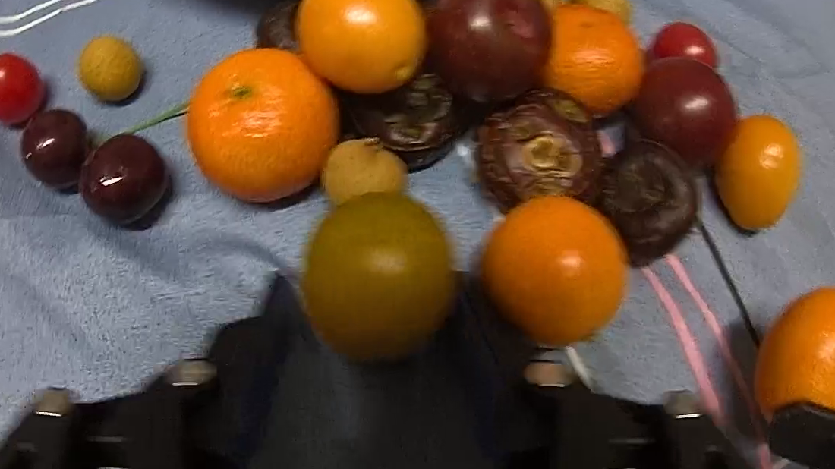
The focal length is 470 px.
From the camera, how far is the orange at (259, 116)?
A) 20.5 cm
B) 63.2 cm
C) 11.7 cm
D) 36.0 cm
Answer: C
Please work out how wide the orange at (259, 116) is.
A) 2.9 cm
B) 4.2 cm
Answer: B
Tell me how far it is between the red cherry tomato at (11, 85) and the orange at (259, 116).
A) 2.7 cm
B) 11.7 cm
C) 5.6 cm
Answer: B
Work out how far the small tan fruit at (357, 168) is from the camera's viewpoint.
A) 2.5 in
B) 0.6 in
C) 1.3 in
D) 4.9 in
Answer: D
